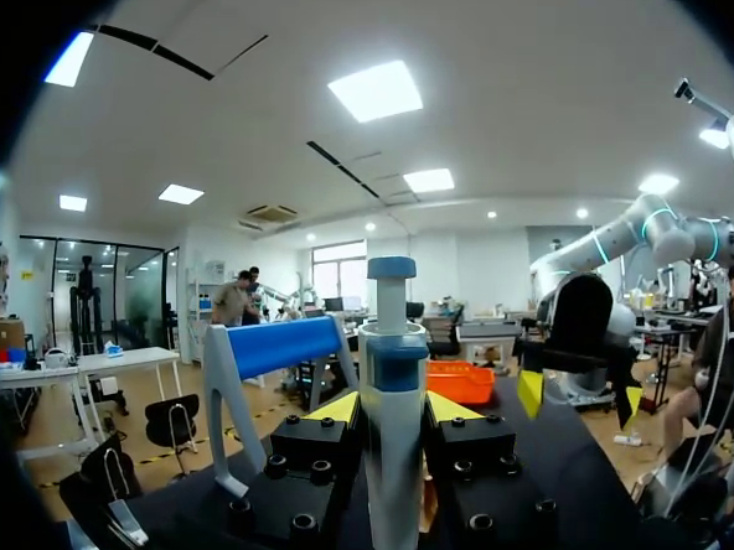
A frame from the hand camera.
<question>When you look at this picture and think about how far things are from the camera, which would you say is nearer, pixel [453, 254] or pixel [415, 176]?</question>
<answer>Pixel [415, 176]</answer>
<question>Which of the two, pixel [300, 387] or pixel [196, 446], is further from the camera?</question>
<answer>Pixel [300, 387]</answer>
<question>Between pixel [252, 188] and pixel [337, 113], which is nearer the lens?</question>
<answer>Pixel [337, 113]</answer>
